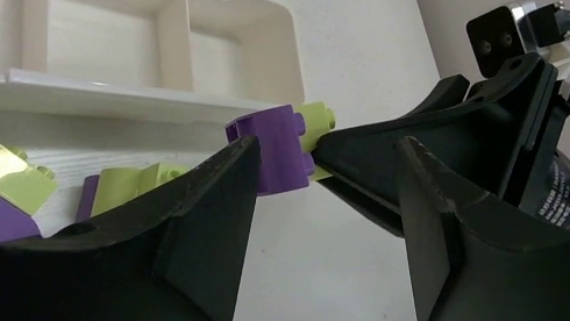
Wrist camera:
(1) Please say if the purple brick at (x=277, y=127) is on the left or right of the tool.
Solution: Left
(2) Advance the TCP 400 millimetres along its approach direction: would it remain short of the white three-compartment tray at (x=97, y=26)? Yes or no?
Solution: No
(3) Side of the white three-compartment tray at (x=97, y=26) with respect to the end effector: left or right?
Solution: Left
